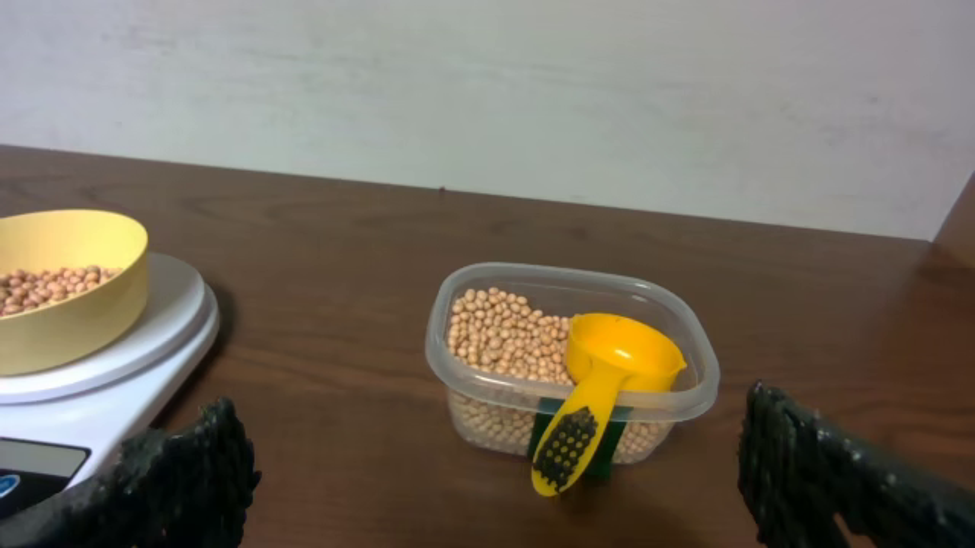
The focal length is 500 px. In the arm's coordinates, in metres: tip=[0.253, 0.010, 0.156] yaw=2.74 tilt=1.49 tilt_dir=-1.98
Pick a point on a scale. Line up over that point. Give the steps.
Scale: pixel (79, 405)
Spot straight below the gripper: below the picture
Gap right in the picture ~ -0.208 m
Gap up in the picture ~ 0.128 m
Picture right, in the arm's axes = (cos(yaw), sin(yaw)) = (cos(2.74), sin(2.74)) = (-0.920, 0.391)
Picture up, in the arm's axes = (-sin(yaw), cos(yaw)) = (-0.391, -0.920)
Move = gap right * picture right + gap up * picture up = -0.208 * (-0.920, 0.391) + 0.128 * (-0.391, -0.920) = (0.141, -0.199) m
Target = tip + move = (0.253, 0.010) + (0.141, -0.199) = (0.394, -0.189) m
Distance to move = sqrt(0.141**2 + (-0.199)**2) = 0.244 m
Lined up already (within 0.02 m)? 0.244 >= 0.02, so no
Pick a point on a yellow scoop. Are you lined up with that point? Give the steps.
Yellow scoop: pixel (620, 355)
Spot straight below the gripper: below the picture
Gap right in the picture ~ 0.087 m
Gap up in the picture ~ 0.159 m
Picture right, in the arm's axes = (cos(yaw), sin(yaw)) = (cos(2.74), sin(2.74)) = (-0.920, 0.391)
Picture up, in the arm's axes = (-sin(yaw), cos(yaw)) = (-0.391, -0.920)
Move = gap right * picture right + gap up * picture up = 0.087 * (-0.920, 0.391) + 0.159 * (-0.391, -0.920) = (-0.142, -0.112) m
Target = tip + move = (0.253, 0.010) + (-0.142, -0.112) = (0.111, -0.102) m
Distance to move = sqrt((-0.142)**2 + (-0.112)**2) = 0.181 m
Lined up (within 0.02 m)? 0.181 >= 0.02, so no
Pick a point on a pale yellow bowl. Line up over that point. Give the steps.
Pale yellow bowl: pixel (72, 238)
Spot straight below the gripper: below the picture
Gap right in the picture ~ -0.262 m
Gap up in the picture ~ 0.221 m
Picture right, in the arm's axes = (cos(yaw), sin(yaw)) = (cos(2.74), sin(2.74)) = (-0.920, 0.391)
Picture up, in the arm's axes = (-sin(yaw), cos(yaw)) = (-0.391, -0.920)
Move = gap right * picture right + gap up * picture up = -0.262 * (-0.920, 0.391) + 0.221 * (-0.391, -0.920) = (0.155, -0.306) m
Target = tip + move = (0.253, 0.010) + (0.155, -0.306) = (0.408, -0.296) m
Distance to move = sqrt(0.155**2 + (-0.306)**2) = 0.343 m
Lined up already (within 0.02 m)? 0.343 >= 0.02, so no
